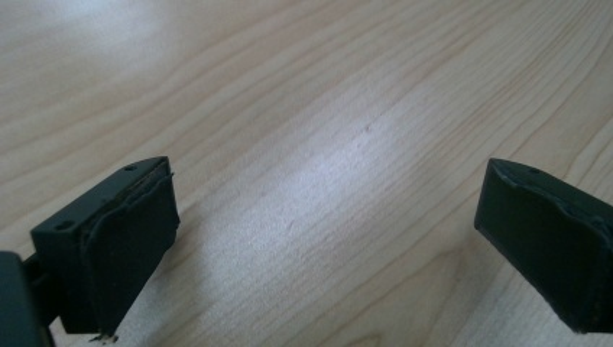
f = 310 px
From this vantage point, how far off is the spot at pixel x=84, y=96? It's roughly 125 mm from the lens.
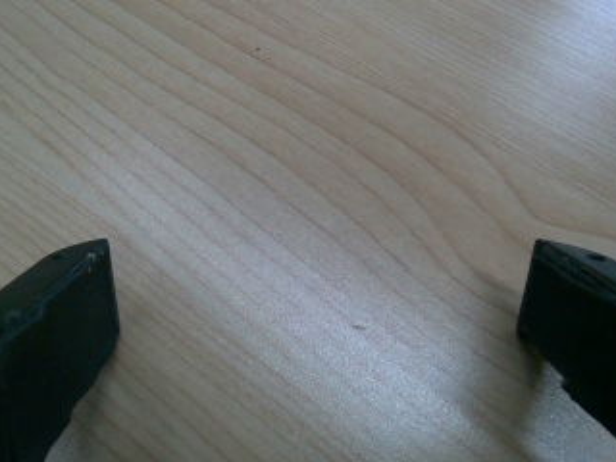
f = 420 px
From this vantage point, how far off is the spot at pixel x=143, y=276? It's roughly 101 mm from the lens.
